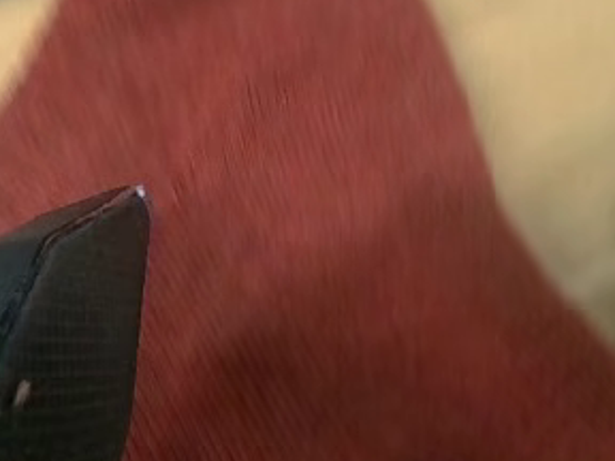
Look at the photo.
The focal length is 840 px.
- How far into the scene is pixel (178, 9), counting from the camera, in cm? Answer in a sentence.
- In camera coordinates, pixel (178, 9) has a depth of 14.2 cm.
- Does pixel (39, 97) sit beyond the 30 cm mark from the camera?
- no
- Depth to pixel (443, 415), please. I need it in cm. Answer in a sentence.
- The camera sees pixel (443, 415) at a depth of 10.6 cm.
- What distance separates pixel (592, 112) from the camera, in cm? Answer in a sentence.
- The distance between the lens and pixel (592, 112) is 13.1 cm.
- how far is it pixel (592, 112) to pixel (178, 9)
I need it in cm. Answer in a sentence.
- distance from pixel (592, 112) to pixel (178, 9) is roughly 7.1 cm
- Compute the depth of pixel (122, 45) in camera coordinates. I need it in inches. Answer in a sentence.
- The camera sees pixel (122, 45) at a depth of 5.6 in.
